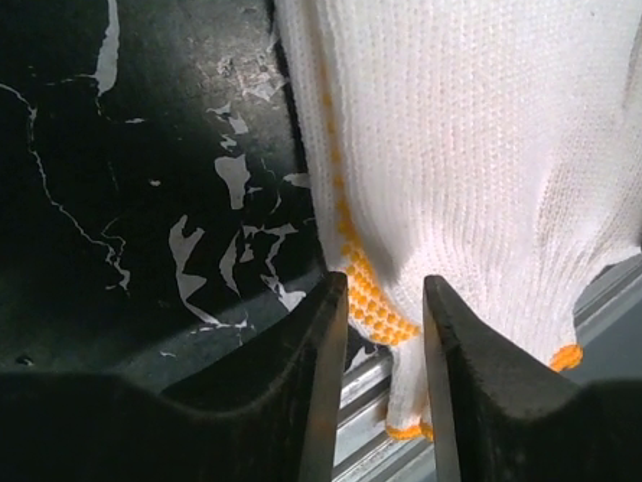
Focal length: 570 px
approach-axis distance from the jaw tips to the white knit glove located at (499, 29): 4 centimeters
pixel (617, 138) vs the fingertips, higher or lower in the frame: higher
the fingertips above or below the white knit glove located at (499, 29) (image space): below
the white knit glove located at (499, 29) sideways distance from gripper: right 3 centimeters
